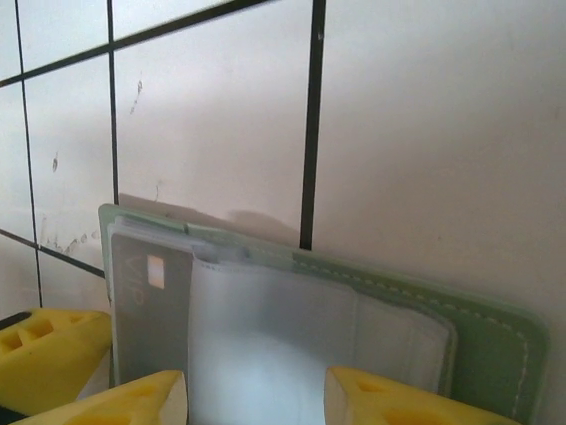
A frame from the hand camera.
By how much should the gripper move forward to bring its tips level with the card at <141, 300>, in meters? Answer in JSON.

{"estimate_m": 0.056}

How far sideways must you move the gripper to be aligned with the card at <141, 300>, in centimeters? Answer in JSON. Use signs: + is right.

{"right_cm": -4.2}

